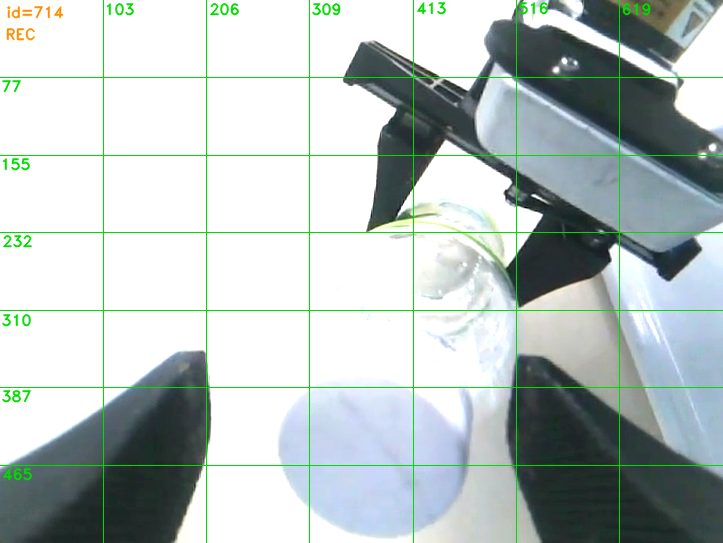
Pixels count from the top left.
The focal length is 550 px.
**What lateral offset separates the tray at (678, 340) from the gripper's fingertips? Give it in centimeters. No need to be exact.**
15 cm to the right

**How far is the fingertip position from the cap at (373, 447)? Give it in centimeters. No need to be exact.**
2 cm

